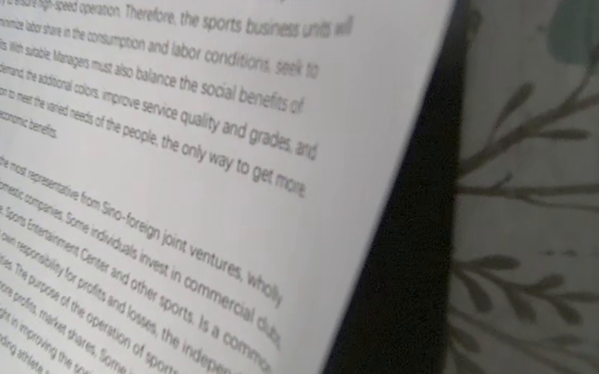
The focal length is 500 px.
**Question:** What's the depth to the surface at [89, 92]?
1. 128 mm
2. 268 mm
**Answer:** 1. 128 mm

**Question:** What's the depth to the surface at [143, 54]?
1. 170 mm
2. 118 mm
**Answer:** 2. 118 mm

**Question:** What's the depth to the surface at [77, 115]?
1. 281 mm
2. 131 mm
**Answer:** 2. 131 mm

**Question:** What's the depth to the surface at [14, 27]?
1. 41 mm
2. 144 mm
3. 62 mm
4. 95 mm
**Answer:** 2. 144 mm

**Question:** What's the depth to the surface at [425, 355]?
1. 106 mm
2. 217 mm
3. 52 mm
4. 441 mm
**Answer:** 1. 106 mm

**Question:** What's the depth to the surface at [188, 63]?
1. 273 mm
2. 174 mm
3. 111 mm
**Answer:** 3. 111 mm

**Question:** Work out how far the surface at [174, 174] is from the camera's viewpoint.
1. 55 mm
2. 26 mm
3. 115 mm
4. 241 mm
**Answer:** 3. 115 mm

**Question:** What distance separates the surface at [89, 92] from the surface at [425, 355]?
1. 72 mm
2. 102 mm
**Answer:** 2. 102 mm

